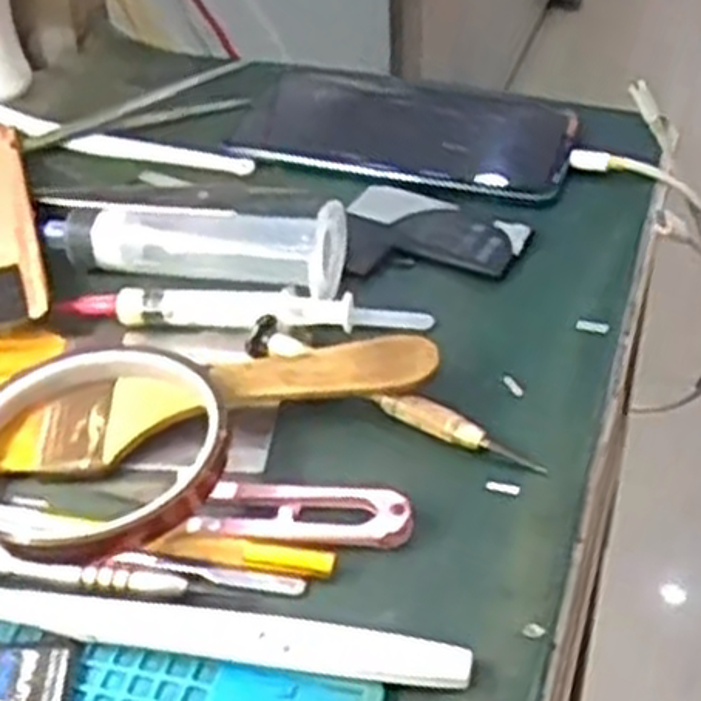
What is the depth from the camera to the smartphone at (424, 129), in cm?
53.8
